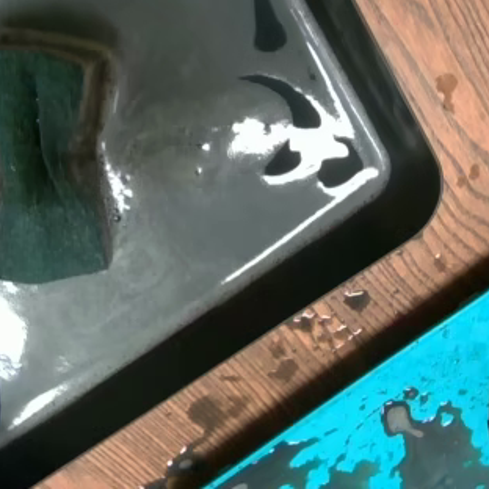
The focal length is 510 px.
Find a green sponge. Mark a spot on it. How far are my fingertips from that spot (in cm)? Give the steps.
Where the fingertips would meet: at (239, 388), depth ≈ 9.5 cm
Green sponge: at (28, 86), depth ≈ 17.9 cm
Forward = object depth − fingertip depth = 17.9 − 9.5 = 8.4 cm
Right of the fingertips ≈ -7.5 cm
Down from the fingertips ≈ -7.7 cm
Total distance = √(forward² + right² + down²) = √(8.4² + (-7.5)² + (-7.7)²) = 13.6 cm
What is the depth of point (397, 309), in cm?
27.8
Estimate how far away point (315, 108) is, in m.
0.229
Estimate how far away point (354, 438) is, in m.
0.297
